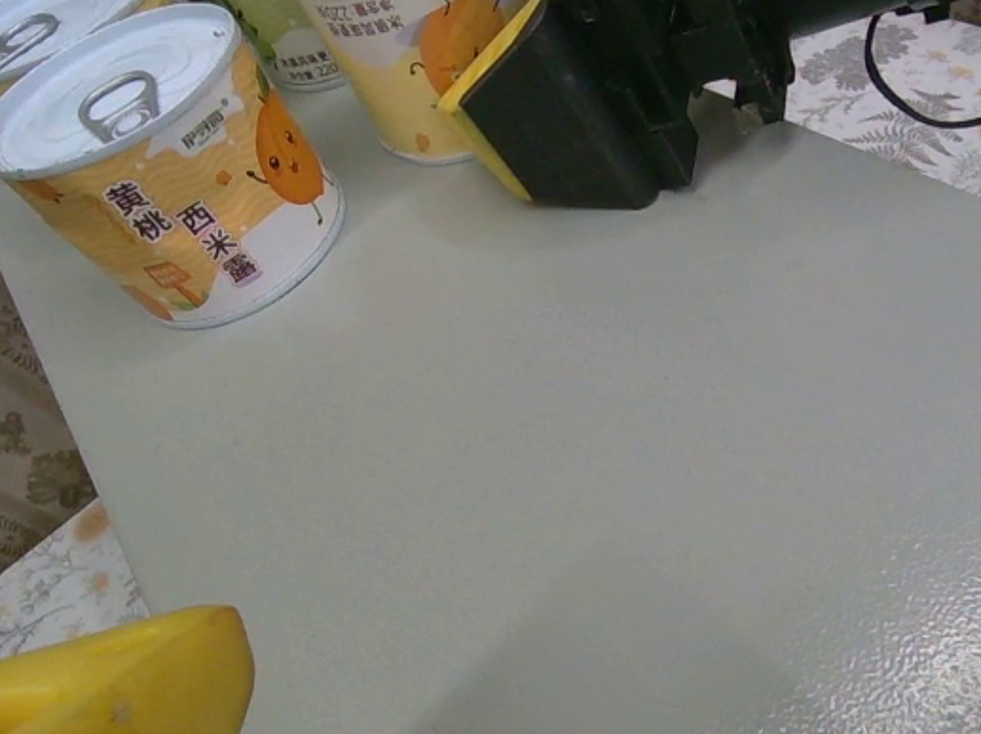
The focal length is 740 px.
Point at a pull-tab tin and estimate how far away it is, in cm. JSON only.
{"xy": [171, 165], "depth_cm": 18.7}
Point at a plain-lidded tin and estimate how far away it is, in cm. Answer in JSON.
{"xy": [397, 4], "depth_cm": 20.0}
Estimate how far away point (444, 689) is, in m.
0.141
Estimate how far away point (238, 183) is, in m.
0.202
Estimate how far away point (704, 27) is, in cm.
17.9
